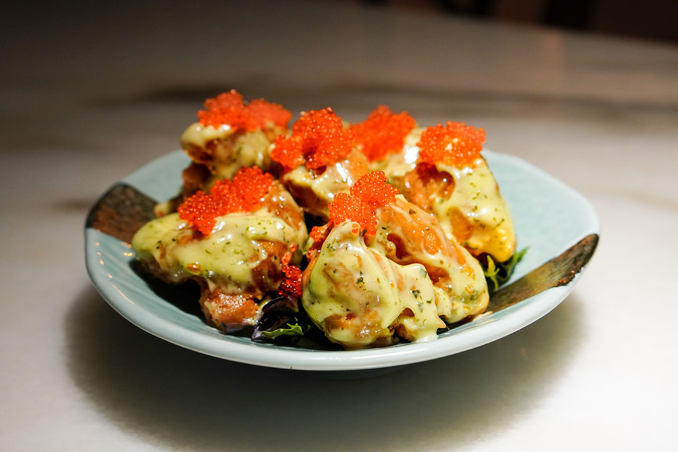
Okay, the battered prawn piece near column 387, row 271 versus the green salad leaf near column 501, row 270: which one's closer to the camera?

the battered prawn piece

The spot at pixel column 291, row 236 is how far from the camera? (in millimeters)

412 mm

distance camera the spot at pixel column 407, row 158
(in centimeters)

44.9 cm

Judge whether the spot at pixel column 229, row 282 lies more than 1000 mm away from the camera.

no

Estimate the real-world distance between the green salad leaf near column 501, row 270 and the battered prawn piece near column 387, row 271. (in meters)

0.078 m

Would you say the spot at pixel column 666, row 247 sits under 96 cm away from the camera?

yes

